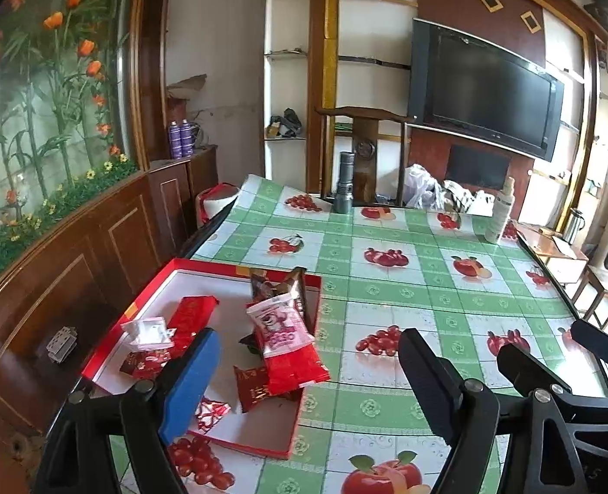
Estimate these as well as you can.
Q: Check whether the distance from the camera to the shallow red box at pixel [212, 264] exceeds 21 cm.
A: Yes.
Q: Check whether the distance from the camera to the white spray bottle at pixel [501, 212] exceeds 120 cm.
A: No.
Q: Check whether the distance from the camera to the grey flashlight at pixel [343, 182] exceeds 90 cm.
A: No.
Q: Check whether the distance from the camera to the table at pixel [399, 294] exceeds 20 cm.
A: Yes.
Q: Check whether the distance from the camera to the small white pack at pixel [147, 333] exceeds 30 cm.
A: No.
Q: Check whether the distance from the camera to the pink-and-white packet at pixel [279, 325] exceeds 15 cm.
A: Yes.
